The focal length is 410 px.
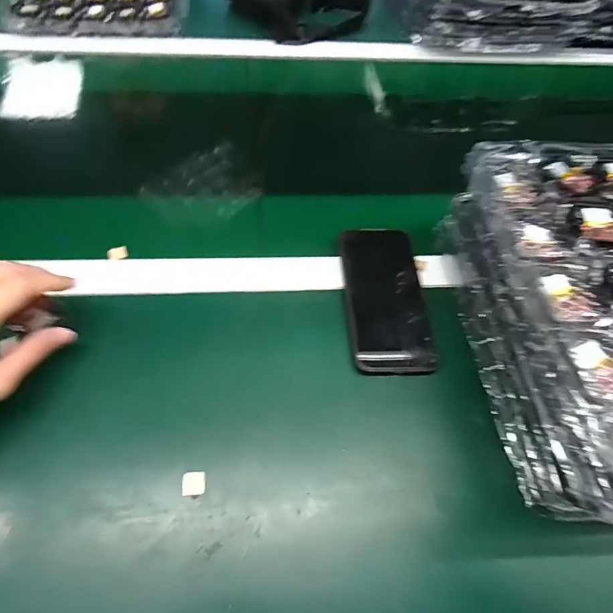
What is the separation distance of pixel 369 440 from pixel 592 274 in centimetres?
22.4

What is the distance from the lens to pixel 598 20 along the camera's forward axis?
0.75 meters

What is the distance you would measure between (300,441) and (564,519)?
0.21 m

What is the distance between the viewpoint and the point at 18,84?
6.622ft

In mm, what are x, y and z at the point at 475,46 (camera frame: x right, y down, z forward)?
(269, -422, 709)

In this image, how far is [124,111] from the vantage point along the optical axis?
1107 millimetres

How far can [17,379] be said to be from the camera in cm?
29.5

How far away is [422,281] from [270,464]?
237 millimetres

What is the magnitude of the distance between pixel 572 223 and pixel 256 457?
13.13 inches

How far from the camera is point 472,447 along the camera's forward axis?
0.37m

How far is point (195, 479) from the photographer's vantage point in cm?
31.4

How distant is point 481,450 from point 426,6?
66.4 cm

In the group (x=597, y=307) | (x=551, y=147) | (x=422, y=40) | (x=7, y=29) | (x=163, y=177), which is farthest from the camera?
(x=163, y=177)

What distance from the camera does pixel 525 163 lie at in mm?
385

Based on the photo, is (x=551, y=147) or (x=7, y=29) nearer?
(x=551, y=147)

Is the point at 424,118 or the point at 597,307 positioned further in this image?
the point at 424,118

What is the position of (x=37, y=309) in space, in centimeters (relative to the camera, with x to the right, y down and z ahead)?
(-23.2, 0.3, 33.0)

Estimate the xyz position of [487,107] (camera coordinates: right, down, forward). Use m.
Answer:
(0.334, -0.373, 0.823)

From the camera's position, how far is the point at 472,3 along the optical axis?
26.26 inches

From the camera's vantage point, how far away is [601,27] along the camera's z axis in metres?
0.76

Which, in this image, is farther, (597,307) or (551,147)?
(551,147)

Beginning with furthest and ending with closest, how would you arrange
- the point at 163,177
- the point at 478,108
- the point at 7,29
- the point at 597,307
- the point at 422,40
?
1. the point at 163,177
2. the point at 478,108
3. the point at 422,40
4. the point at 7,29
5. the point at 597,307

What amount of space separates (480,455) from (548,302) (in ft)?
0.48
